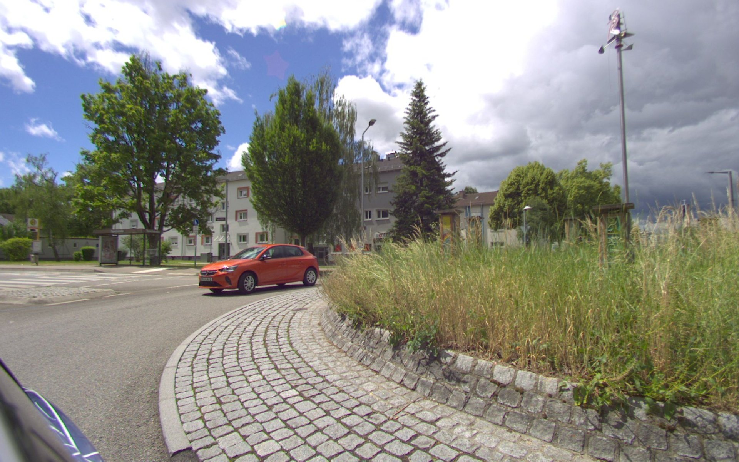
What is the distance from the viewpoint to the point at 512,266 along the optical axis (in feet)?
12.3

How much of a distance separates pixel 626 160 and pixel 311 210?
1481 cm

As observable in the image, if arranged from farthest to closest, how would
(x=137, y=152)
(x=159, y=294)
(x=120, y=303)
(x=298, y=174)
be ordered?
(x=137, y=152)
(x=298, y=174)
(x=159, y=294)
(x=120, y=303)

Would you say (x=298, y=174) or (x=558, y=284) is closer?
(x=558, y=284)

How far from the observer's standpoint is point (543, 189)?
50172 mm

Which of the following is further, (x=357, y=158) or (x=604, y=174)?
(x=604, y=174)

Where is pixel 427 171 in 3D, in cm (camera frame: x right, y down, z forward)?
(556, -493, 3349)

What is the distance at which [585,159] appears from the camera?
63.4 m

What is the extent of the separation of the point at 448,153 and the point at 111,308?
28.2 m

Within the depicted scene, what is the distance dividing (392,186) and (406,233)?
4.21 m

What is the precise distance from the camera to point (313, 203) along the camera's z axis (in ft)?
65.2

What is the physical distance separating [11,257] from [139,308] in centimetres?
4205

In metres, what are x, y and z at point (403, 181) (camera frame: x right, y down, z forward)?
(3.47, -4.03, 33.21)

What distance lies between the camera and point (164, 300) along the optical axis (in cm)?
1067

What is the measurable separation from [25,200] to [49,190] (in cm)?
336

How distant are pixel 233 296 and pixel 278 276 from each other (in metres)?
1.43

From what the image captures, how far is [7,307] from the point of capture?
1017 centimetres

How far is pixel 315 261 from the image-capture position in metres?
13.2

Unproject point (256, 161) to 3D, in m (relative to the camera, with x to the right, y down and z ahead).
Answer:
(-5.39, -3.31, 19.26)

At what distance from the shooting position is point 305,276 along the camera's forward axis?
12.8 meters

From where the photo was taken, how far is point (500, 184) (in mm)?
55684

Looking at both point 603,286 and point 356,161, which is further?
point 356,161

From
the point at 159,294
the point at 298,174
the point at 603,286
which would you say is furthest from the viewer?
the point at 298,174
